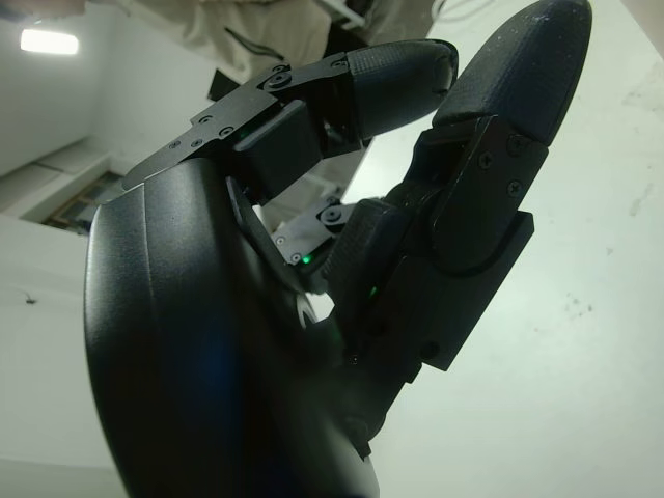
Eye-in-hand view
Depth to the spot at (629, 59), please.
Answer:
20.4 cm, roughly.
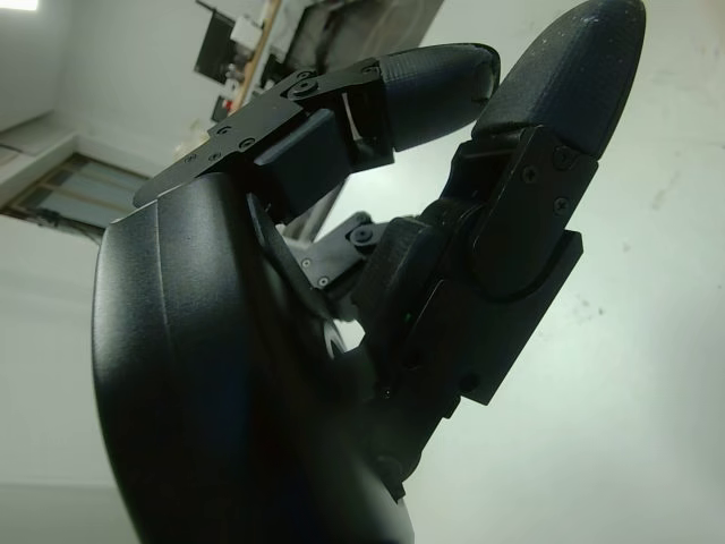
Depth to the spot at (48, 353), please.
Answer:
131.5 cm, roughly.
